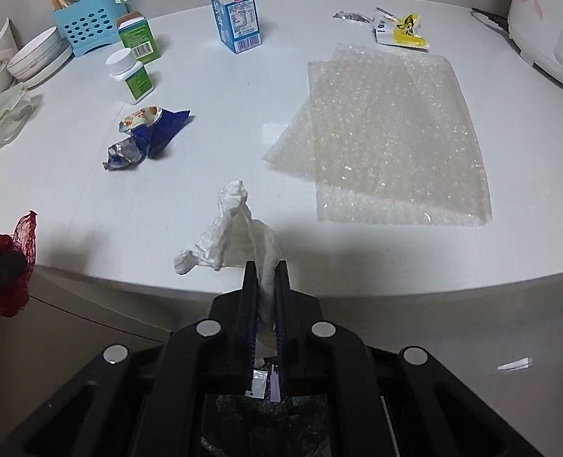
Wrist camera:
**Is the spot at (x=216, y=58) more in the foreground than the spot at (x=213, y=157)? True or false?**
false

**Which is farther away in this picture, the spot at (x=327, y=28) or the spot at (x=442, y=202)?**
the spot at (x=327, y=28)

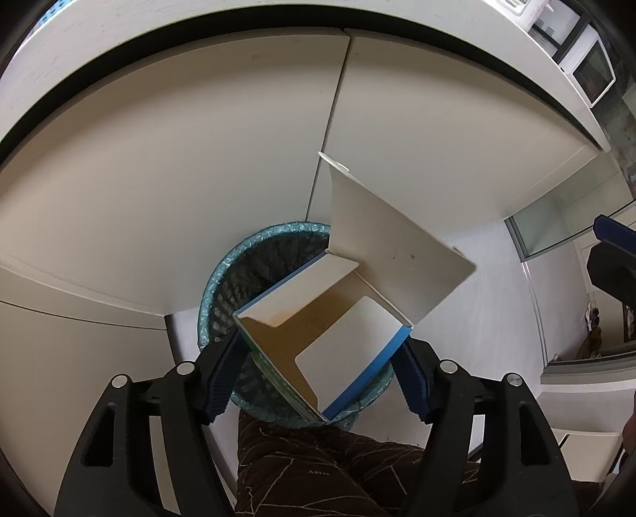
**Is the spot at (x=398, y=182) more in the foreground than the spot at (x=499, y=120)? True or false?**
false

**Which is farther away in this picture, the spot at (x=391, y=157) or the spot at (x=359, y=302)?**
the spot at (x=391, y=157)

